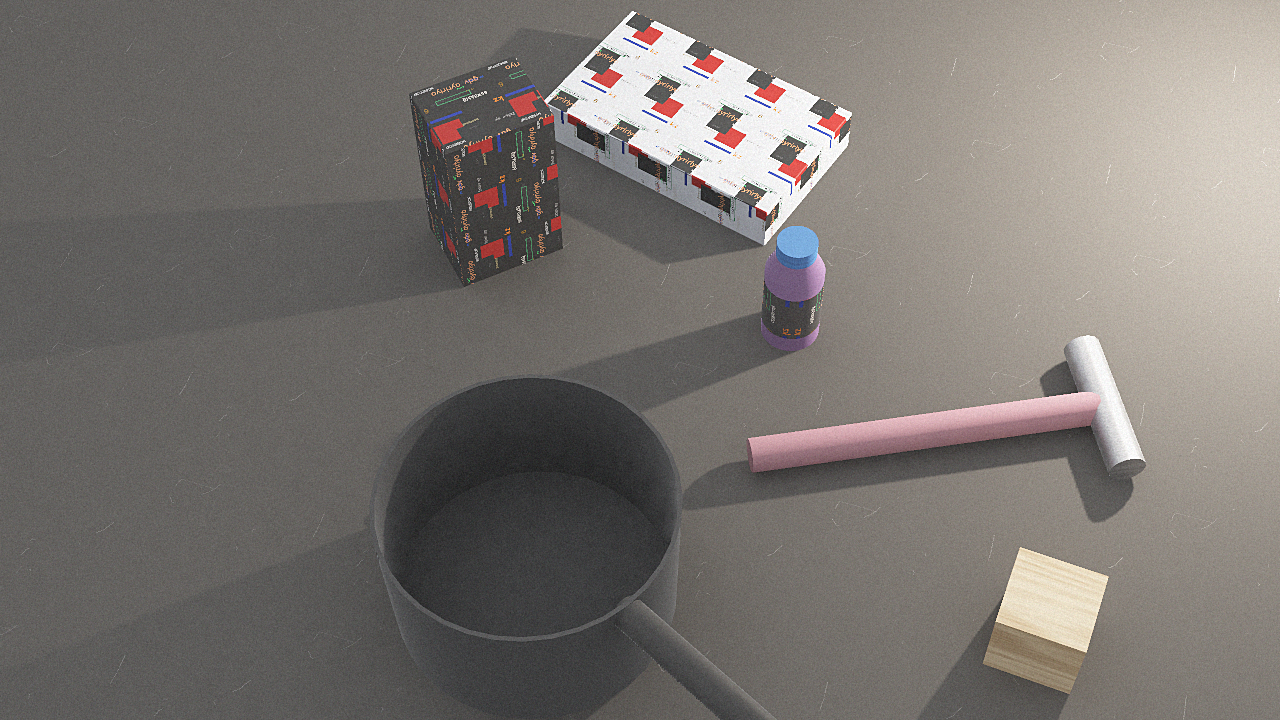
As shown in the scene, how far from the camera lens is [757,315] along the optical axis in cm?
139.5

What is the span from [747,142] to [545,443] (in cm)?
32.4

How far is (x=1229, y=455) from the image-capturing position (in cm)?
131.5

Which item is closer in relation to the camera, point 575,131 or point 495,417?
point 495,417

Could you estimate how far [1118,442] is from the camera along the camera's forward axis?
4.237 feet

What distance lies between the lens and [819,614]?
1.242 meters

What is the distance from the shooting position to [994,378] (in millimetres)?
1357

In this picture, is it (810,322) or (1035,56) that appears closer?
(810,322)

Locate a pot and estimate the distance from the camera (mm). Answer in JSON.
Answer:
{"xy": [538, 550], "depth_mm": 1269}

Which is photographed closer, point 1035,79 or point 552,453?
point 552,453

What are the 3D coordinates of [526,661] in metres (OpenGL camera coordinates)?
(-0.070, -0.186, -1.126)

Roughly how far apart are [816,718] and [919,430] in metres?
0.229

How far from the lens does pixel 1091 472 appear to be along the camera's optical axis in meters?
1.307

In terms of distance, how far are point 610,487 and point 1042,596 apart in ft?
1.021

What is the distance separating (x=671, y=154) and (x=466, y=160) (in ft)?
0.661

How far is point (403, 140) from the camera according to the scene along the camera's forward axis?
59.31 inches

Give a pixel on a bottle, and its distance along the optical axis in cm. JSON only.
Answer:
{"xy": [793, 290], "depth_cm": 131.7}

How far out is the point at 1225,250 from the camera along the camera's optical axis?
4.685 ft

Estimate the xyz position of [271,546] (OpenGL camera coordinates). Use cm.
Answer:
(-25.8, -13.1, -127.8)
